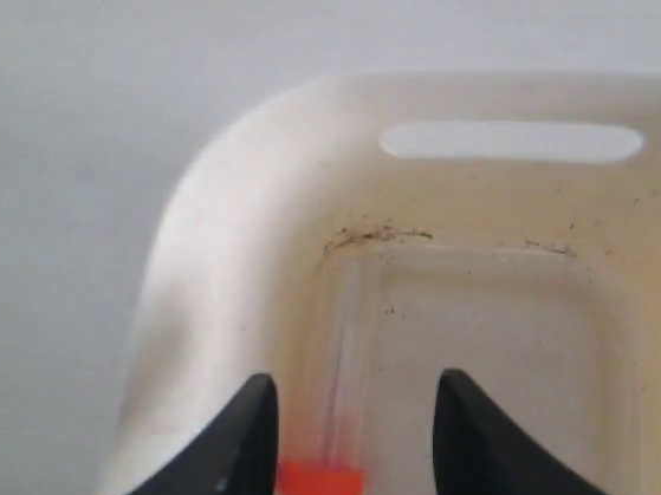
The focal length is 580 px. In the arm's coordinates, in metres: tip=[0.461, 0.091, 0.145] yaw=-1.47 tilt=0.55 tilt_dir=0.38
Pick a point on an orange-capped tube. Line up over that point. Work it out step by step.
Orange-capped tube: pixel (334, 408)
Going straight down, the gripper lands at: (402, 386)
Gap right in the image ≈ -0.030 m
Gap up in the image ≈ -0.010 m
Image right, in the arm's axes = (cos(yaw), sin(yaw)) = (cos(-1.47), sin(-1.47)) = (0.101, -0.995)
Image up, in the arm's axes = (-sin(yaw), cos(yaw)) = (0.995, 0.101)
Move = gap right × image right + gap up × image up = -0.030 × (0.101, -0.995) + (-0.010) × (0.995, 0.101) = (-0.013, 0.029) m
New position = tip + move = (0.461, 0.091) + (-0.013, 0.029) = (0.448, 0.120) m
Length of the move = √((-0.013)² + 0.029²) = 0.032 m
Already lined up (within 0.02 m)? 0.032 ≥ 0.02, so no
